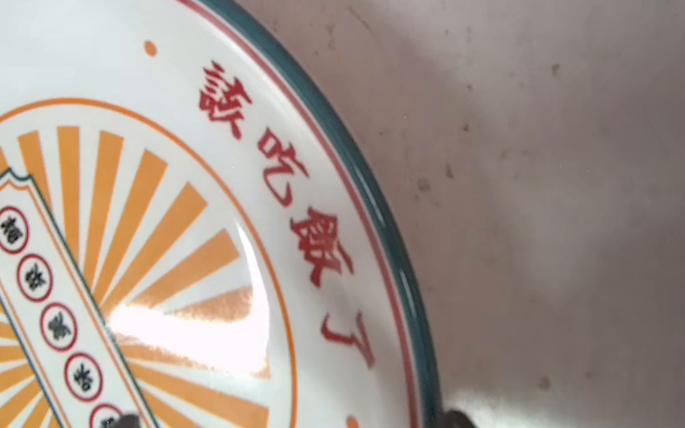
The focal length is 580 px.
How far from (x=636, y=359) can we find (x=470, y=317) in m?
0.032

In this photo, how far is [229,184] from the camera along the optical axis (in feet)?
0.443

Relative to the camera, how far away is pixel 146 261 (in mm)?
147

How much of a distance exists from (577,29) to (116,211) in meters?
0.114

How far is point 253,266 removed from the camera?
14.0 cm

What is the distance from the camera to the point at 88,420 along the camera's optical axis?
16.3 cm

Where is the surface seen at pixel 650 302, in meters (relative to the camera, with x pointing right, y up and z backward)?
(0.060, -0.015, -0.126)

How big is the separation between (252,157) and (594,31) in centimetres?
7.5

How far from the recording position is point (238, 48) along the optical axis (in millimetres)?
121

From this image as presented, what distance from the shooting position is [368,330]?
135mm

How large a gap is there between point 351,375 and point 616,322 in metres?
0.056

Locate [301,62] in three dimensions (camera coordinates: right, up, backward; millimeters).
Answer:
(-10, 33, -131)

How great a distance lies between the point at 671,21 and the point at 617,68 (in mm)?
12

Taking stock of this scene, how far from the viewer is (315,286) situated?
137 mm

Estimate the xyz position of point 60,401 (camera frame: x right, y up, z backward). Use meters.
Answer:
(-0.079, -0.047, -0.164)

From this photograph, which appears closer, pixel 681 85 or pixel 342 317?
pixel 681 85

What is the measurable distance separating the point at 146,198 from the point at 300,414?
61 millimetres

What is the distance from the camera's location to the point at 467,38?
0.401ft

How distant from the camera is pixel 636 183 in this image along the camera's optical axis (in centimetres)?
12.2
